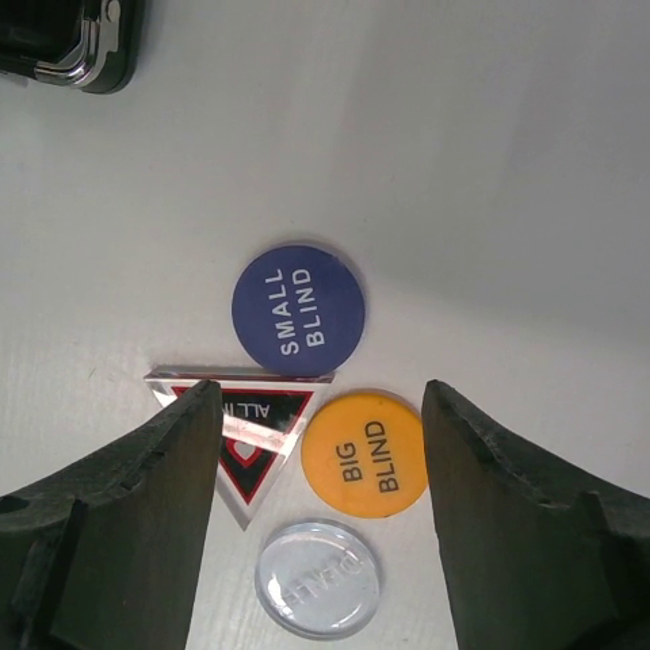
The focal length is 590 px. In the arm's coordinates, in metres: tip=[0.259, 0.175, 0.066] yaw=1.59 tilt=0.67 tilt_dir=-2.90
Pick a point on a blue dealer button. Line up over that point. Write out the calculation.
Blue dealer button: pixel (297, 298)
Going straight down, the gripper lands at: (352, 334)
Error right in the picture ≈ -0.020 m
Error up in the picture ≈ 0.012 m
Picture right, in the arm's axes = (cos(yaw), sin(yaw)) = (cos(1.59), sin(1.59)) = (-0.019, 1.000)
Picture up, in the arm's axes = (-sin(yaw), cos(yaw)) = (-1.000, -0.019)
Move = error right * picture right + error up * picture up = -0.020 * (-0.019, 1.000) + 0.012 * (-1.000, -0.019) = (-0.012, -0.020) m
New position = tip + move = (0.259, 0.175) + (-0.012, -0.020) = (0.247, 0.155) m
Distance to move = sqrt((-0.012)^2 + (-0.020)^2) = 0.023 m
Lined up to begin with (within 0.02 m)? 0.023 >= 0.02, so no
